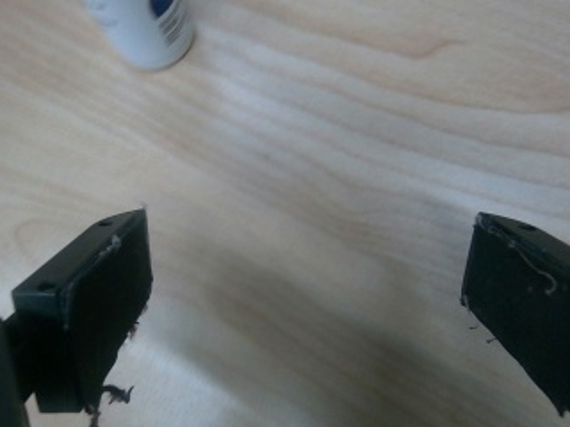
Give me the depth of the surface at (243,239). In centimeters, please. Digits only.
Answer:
12.5
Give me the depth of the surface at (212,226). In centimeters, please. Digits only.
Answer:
12.6
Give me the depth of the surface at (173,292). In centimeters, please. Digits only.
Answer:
12.1
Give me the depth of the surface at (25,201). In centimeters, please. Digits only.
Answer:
13.1
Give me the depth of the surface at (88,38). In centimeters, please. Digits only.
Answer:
14.6
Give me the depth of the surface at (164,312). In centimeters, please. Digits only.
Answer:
12.0
